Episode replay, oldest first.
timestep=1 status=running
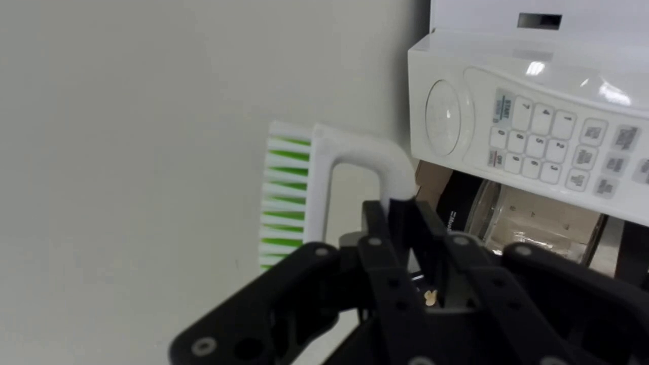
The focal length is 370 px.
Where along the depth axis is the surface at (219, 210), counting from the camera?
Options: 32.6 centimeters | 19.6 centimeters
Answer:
19.6 centimeters
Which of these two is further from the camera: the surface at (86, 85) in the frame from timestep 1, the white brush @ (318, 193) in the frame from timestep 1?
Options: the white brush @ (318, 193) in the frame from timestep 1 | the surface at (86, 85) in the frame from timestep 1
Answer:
the white brush @ (318, 193) in the frame from timestep 1
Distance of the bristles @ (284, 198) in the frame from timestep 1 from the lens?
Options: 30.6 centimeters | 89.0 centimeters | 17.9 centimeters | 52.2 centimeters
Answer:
17.9 centimeters
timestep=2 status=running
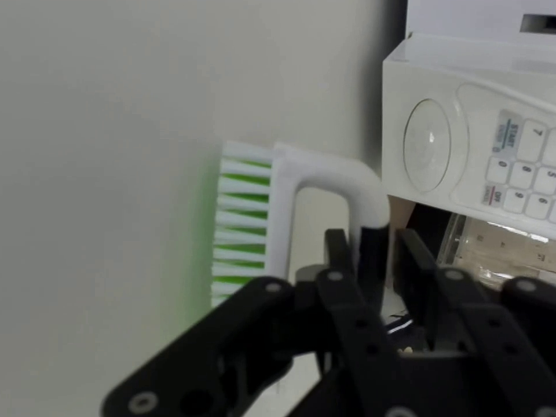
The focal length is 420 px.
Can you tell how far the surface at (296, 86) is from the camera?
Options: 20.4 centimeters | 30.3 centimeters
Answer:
20.4 centimeters
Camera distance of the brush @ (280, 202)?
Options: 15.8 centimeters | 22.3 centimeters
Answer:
15.8 centimeters
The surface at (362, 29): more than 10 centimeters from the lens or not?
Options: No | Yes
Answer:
Yes
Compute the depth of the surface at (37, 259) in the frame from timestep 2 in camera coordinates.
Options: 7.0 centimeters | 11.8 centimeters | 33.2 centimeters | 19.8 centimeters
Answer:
11.8 centimeters
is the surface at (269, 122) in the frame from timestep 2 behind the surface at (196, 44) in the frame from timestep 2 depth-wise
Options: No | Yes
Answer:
Yes
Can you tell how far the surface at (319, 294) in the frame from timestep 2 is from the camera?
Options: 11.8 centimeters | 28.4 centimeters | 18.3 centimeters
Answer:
11.8 centimeters
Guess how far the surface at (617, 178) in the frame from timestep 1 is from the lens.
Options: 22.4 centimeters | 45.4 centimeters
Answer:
22.4 centimeters
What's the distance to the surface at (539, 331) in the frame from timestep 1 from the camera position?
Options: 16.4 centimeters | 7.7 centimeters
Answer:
7.7 centimeters
